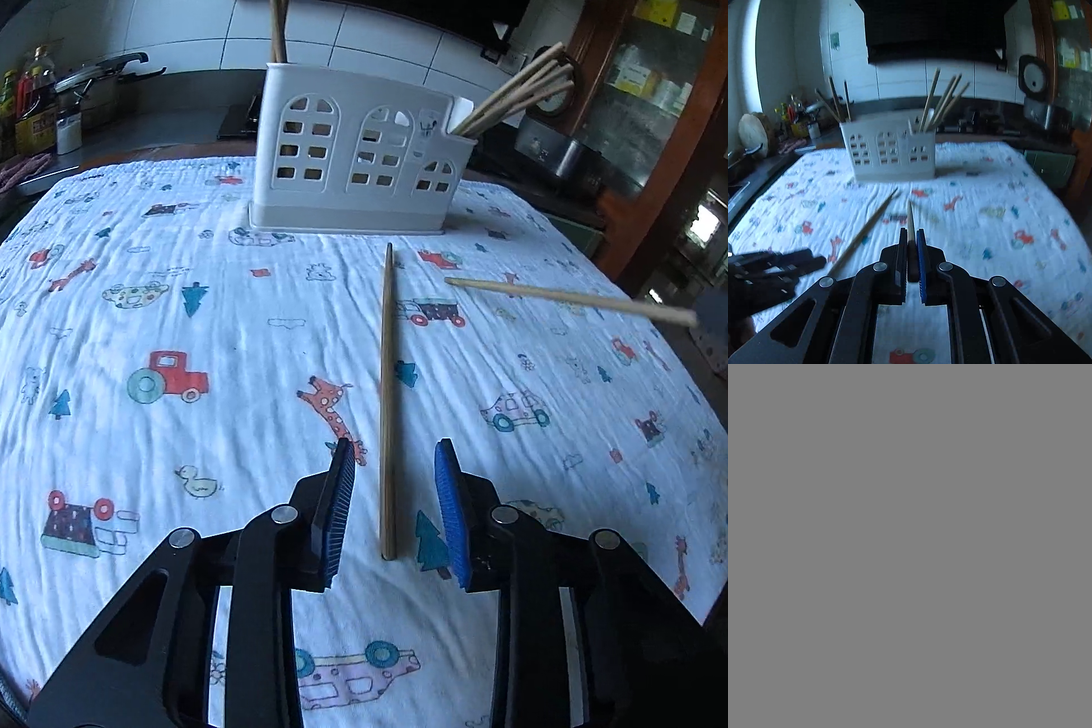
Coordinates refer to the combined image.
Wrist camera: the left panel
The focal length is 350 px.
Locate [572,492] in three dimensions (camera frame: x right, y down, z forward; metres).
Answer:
(0.116, 0.074, 0.160)

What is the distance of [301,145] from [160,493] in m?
0.246

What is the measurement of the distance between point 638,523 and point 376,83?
0.352 m

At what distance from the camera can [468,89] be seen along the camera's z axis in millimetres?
895

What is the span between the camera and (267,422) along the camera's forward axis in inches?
6.17

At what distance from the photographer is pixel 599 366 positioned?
246 millimetres

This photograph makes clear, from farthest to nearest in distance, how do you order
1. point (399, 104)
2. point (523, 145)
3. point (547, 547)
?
point (523, 145), point (399, 104), point (547, 547)

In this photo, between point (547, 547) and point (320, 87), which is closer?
point (547, 547)

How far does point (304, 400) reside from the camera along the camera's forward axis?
6.66 inches

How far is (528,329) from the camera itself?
25.2 cm

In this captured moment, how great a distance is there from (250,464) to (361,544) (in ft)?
0.193

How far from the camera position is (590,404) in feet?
0.689

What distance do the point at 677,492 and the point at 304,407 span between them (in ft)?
0.918

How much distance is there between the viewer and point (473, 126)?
24.2cm

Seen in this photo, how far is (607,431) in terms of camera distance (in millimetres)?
197

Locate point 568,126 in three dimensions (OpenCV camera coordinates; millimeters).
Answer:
(746, -901, 901)

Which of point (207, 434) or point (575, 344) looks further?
point (575, 344)
